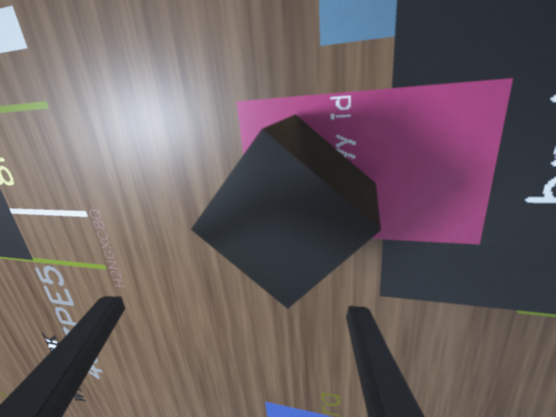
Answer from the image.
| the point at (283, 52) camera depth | 88 millimeters |
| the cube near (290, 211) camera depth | 69 millimeters |
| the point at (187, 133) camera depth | 107 millimeters |
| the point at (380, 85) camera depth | 85 millimeters |
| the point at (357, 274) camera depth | 111 millimeters |
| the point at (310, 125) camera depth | 94 millimeters |
